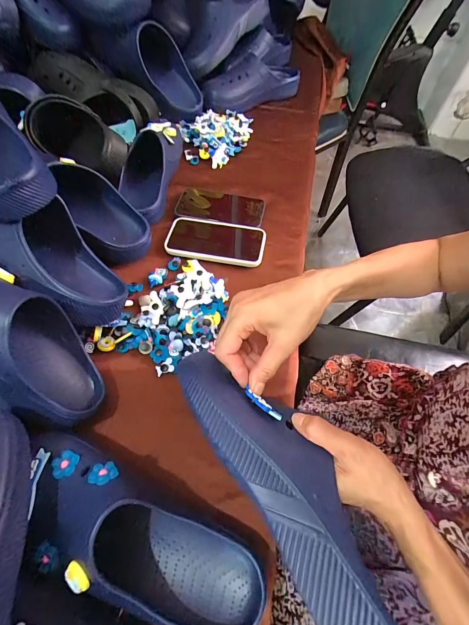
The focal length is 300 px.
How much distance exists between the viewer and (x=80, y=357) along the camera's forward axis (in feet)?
1.24

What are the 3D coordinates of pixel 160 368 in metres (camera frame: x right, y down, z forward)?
(-0.100, 0.075, 0.402)

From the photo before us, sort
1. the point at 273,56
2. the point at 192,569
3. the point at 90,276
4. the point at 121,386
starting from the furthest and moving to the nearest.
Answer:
the point at 273,56 > the point at 90,276 > the point at 121,386 > the point at 192,569

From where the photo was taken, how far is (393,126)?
1807mm

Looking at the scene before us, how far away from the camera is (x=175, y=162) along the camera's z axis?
1.971ft

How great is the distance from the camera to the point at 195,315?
0.45 m

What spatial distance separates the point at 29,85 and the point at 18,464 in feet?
2.46

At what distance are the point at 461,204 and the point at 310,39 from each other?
32.13 inches

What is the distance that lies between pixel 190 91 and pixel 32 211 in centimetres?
54.4

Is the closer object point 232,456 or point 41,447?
point 232,456

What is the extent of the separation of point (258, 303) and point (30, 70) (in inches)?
29.28

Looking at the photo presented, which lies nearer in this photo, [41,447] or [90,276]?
[41,447]

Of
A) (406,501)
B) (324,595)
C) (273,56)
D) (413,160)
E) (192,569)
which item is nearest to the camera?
(324,595)

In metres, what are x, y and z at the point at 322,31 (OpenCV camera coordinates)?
(0.341, -1.094, 1.164)

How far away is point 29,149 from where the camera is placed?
0.34 meters

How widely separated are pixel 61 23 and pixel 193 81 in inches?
12.78

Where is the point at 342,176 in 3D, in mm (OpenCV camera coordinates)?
(591, -745, 1636)

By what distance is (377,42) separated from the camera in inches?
36.76

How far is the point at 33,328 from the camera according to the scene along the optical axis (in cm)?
36.1

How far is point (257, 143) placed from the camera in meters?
0.69

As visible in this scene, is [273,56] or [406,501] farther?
[273,56]

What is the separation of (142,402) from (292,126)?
71.8 cm

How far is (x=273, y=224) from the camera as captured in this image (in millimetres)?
555
